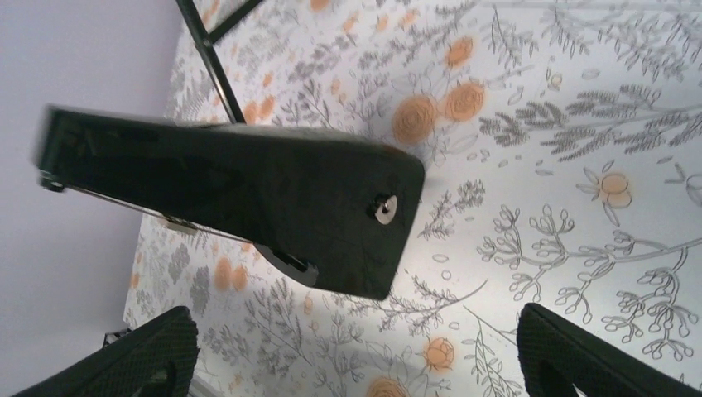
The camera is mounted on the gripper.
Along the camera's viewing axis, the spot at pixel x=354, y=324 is 27 centimeters out.
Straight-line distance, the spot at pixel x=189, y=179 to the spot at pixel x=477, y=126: 17 centimeters.
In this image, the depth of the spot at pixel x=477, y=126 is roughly 23 centimeters.
